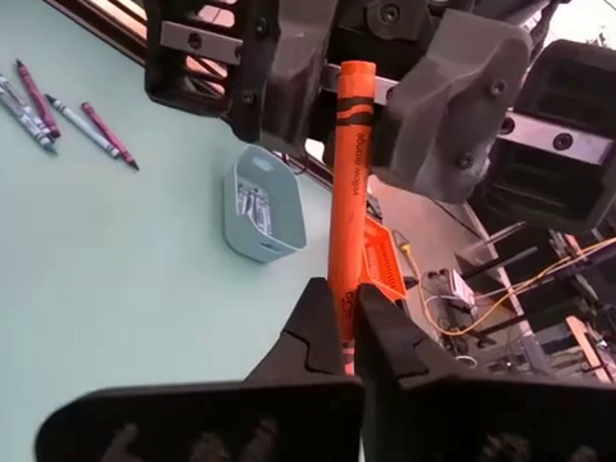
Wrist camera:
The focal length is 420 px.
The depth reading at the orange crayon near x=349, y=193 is 10.4 cm.
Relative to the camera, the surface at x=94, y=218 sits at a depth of 39.9 cm.
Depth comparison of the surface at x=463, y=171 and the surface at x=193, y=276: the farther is the surface at x=193, y=276.
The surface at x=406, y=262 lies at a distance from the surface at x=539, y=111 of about 318.4 cm.
